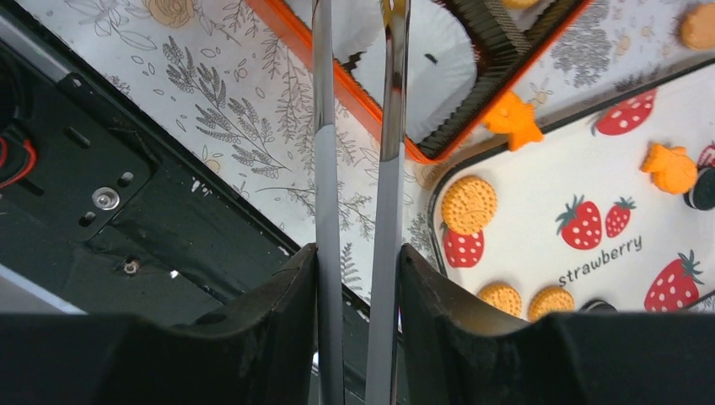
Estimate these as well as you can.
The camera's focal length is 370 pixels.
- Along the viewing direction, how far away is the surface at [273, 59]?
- ~9.7 in.
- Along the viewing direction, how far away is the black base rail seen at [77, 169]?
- ~8.8 in.
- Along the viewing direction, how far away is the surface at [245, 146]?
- ~10.0 in.
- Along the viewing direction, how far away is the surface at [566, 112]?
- ~12.6 in.
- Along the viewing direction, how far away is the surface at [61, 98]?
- ~8.4 in.
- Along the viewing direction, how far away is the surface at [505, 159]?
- ~12.3 in.
